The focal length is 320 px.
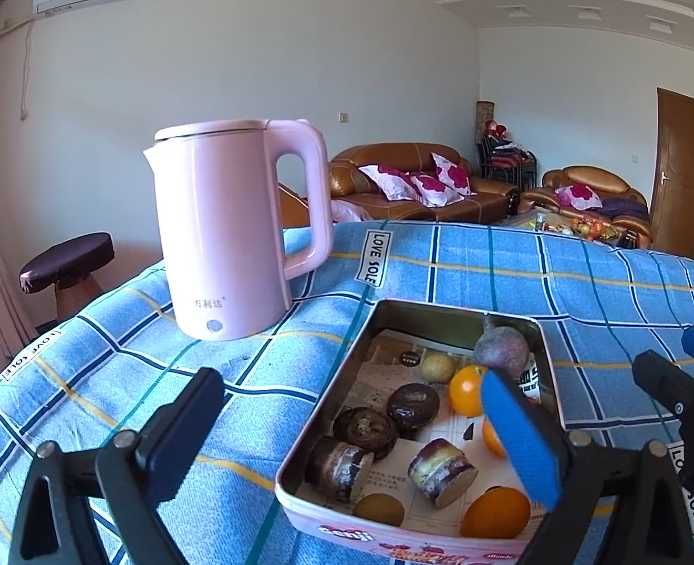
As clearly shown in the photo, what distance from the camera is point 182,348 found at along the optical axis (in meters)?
0.292

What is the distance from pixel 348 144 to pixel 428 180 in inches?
30.83

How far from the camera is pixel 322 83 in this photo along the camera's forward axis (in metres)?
2.304

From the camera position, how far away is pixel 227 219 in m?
0.283

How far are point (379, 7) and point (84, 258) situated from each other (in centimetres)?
327.9

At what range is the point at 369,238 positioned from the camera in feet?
1.442

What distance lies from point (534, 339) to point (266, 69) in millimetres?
2483

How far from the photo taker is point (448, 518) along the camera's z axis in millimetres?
143

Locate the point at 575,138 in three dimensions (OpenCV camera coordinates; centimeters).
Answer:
(286.4, -180.7, 297.4)

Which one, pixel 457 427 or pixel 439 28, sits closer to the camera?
pixel 457 427

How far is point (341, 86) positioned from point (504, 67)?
2698 mm

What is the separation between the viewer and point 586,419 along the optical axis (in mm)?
189

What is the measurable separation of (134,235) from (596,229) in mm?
2969

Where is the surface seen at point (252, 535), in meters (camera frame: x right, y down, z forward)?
(-0.052, 0.140, 0.131)

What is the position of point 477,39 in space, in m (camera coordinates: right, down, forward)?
(1.883, -3.514, 3.372)

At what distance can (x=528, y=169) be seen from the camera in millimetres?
3390

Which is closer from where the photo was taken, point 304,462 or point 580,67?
point 304,462

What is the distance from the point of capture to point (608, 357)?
248 millimetres

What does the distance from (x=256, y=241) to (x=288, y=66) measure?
241.6cm

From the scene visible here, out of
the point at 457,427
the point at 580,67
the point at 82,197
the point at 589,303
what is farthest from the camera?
the point at 580,67

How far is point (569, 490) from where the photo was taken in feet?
0.144

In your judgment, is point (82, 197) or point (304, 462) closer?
point (304, 462)

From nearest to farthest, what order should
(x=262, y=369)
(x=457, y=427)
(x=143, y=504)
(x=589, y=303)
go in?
(x=143, y=504)
(x=457, y=427)
(x=262, y=369)
(x=589, y=303)
